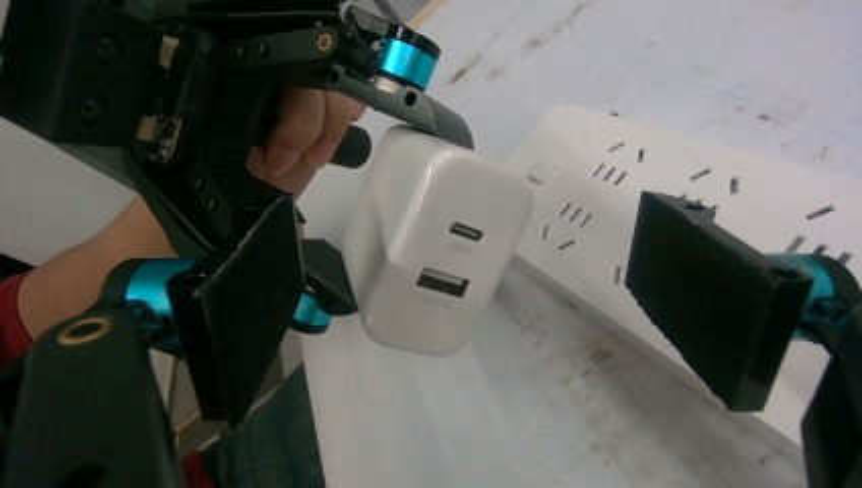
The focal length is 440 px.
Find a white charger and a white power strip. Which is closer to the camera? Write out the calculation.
White charger: pixel (444, 208), depth ≈ 10.5 cm
White power strip: pixel (594, 157), depth ≈ 21.6 cm
Compare the depths: 10.5 < 21.6
Closer: white charger
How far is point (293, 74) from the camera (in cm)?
14.3
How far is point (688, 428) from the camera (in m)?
0.16
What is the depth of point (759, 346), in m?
0.07
